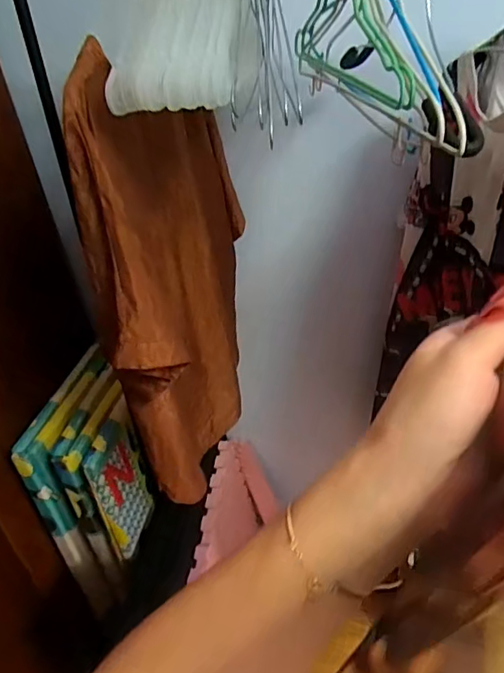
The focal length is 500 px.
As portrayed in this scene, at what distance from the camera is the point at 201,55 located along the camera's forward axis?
1.524 ft

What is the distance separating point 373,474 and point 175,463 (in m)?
0.525

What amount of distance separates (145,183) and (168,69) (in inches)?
6.56

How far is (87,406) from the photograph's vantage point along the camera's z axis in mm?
967

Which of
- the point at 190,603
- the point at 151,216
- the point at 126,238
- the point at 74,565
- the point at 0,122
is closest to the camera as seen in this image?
the point at 190,603

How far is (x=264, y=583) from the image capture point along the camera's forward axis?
0.247 meters

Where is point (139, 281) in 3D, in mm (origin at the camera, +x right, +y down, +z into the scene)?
(-122, -59, 544)

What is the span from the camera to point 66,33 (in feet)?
2.139

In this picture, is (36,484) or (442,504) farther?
(36,484)

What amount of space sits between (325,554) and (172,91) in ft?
1.341

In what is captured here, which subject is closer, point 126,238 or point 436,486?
point 436,486

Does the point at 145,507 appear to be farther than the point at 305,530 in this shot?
Yes

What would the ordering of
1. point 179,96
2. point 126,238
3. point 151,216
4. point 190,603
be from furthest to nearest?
point 151,216, point 126,238, point 179,96, point 190,603

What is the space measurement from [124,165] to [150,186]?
6.6cm

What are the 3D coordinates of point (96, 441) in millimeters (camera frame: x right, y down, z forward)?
(-274, 186, 889)

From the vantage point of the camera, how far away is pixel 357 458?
23.8 centimetres

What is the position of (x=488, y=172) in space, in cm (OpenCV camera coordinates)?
(28.9, -20.1, 61.5)

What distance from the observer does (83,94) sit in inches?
19.07

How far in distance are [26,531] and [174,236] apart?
656 mm

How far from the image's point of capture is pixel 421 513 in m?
0.231

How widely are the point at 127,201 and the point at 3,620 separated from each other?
861mm

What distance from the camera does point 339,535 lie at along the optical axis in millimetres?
239

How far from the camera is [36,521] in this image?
0.957m
